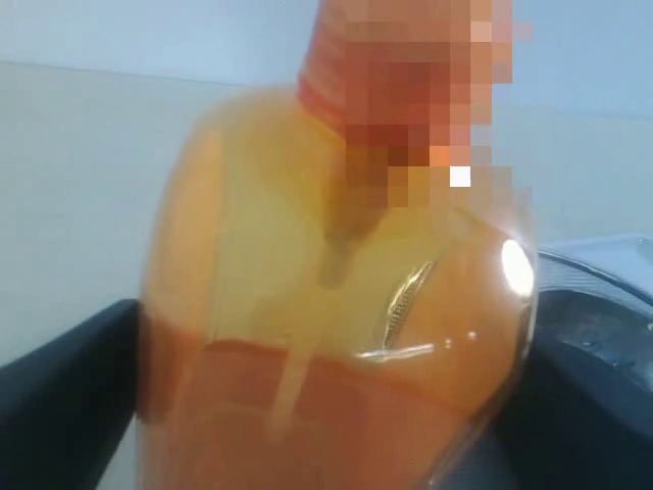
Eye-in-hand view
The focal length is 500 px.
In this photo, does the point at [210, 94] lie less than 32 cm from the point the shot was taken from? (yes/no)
no
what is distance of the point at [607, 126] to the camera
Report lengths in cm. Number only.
75.0
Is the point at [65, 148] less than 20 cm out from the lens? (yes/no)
no
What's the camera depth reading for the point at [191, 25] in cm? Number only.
52.8
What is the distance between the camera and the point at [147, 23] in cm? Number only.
51.7
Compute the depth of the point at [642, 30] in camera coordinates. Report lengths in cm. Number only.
68.3
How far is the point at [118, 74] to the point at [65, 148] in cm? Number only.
15.4
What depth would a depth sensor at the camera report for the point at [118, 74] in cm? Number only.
55.2
